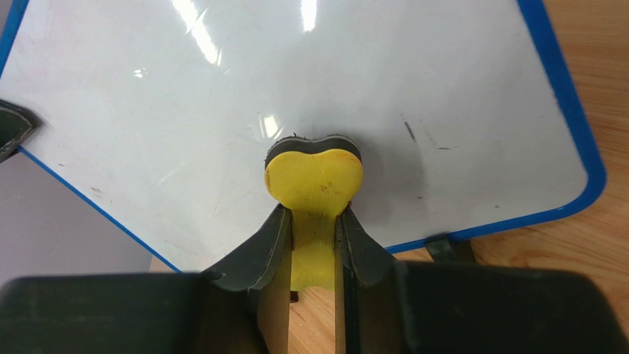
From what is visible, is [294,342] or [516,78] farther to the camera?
[294,342]

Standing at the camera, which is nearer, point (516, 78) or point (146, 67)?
point (516, 78)

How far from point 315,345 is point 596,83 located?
0.241 meters

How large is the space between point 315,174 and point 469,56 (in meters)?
0.070

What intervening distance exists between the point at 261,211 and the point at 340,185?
0.085 meters

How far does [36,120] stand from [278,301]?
20.6 centimetres

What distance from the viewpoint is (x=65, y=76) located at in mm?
174

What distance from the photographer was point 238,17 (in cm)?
13.2

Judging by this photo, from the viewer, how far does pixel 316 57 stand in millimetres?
134

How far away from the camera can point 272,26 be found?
131mm

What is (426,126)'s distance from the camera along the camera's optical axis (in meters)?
0.140

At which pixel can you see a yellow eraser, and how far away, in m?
(315, 173), 0.125 m

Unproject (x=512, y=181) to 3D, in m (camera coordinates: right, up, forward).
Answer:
(0.087, -0.002, 0.145)

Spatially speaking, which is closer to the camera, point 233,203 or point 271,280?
point 271,280

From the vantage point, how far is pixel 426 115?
137 mm

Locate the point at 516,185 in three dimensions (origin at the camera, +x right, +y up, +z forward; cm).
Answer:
(8.9, -0.4, 14.6)

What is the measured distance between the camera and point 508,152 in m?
0.137

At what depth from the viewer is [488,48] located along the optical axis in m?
0.116
